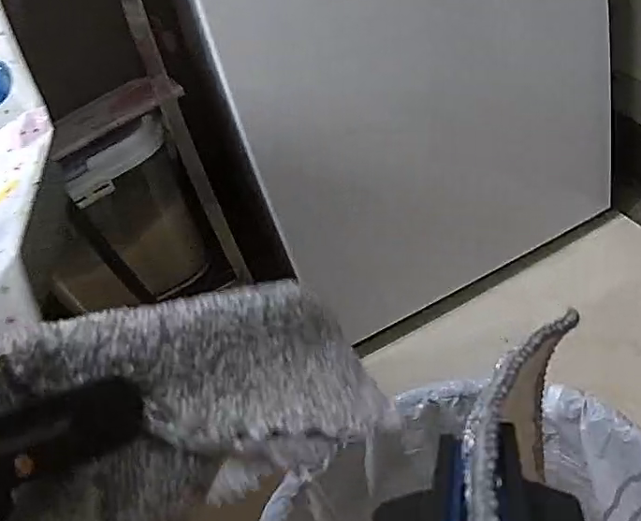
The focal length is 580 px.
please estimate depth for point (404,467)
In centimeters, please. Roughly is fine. 39cm
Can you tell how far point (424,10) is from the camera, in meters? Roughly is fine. 0.58m
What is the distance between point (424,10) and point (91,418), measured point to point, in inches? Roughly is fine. 22in
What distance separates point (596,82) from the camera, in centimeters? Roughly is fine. 71cm
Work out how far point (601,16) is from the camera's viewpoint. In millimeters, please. 652mm
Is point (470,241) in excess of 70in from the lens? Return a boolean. false
